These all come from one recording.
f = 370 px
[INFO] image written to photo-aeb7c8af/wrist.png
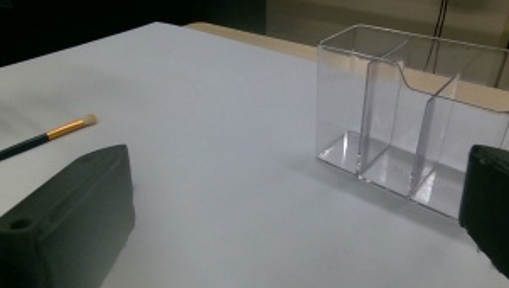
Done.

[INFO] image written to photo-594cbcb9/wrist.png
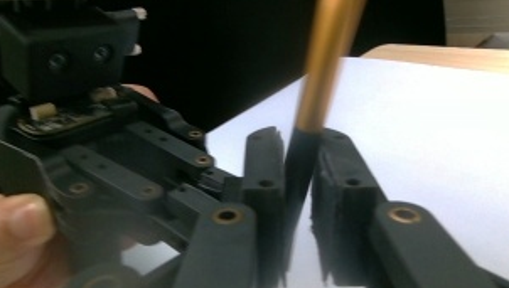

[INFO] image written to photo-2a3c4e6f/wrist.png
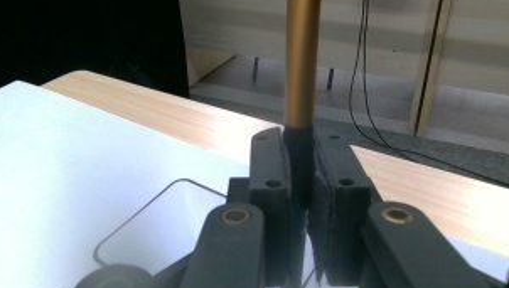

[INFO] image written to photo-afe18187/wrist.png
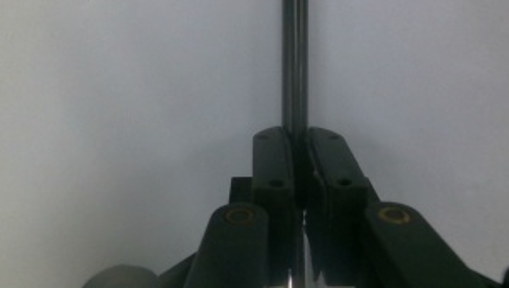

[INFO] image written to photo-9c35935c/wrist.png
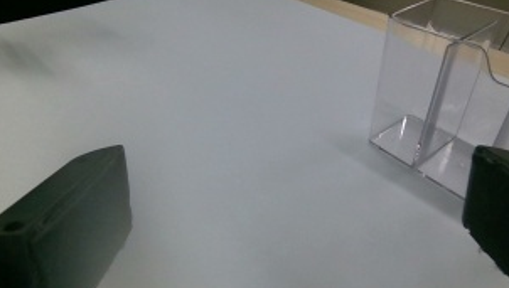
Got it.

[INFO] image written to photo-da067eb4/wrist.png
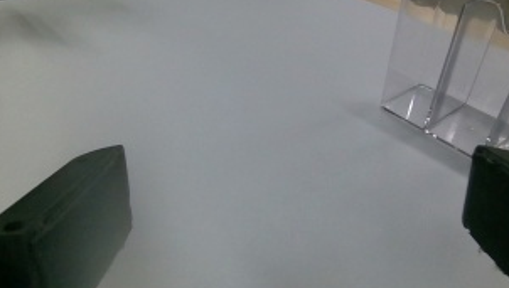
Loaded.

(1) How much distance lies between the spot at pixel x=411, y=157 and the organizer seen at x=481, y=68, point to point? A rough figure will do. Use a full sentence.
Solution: The spot at pixel x=411, y=157 and the organizer seen at x=481, y=68 are 69mm apart.
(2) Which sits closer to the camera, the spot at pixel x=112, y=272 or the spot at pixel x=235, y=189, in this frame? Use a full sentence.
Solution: Of the spot at pixel x=112, y=272 and the spot at pixel x=235, y=189, nearest the camera position is the spot at pixel x=112, y=272.
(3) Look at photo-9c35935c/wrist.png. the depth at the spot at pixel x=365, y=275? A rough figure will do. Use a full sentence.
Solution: The range from the camera to the spot at pixel x=365, y=275 is 197mm.
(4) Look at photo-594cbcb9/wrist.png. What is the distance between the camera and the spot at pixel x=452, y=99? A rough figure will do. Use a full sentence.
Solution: The camera's distance to the spot at pixel x=452, y=99 comes out to 376mm.
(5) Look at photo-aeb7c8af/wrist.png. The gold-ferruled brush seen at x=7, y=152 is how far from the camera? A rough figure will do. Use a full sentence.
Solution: The gold-ferruled brush seen at x=7, y=152 lies at roughly 341mm from the camera.
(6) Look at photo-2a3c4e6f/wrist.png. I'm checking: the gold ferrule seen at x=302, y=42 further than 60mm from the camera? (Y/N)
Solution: Y.
